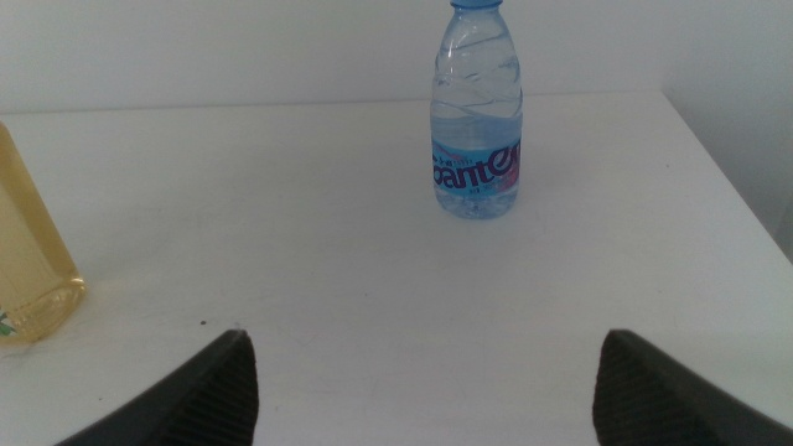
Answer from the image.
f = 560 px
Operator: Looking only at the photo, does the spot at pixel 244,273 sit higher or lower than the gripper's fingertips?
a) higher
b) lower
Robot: a
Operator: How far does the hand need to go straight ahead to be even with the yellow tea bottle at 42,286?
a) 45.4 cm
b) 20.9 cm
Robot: b
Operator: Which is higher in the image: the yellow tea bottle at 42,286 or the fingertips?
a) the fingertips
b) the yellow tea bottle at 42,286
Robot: b
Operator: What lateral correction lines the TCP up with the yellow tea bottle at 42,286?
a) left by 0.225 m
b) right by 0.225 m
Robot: a
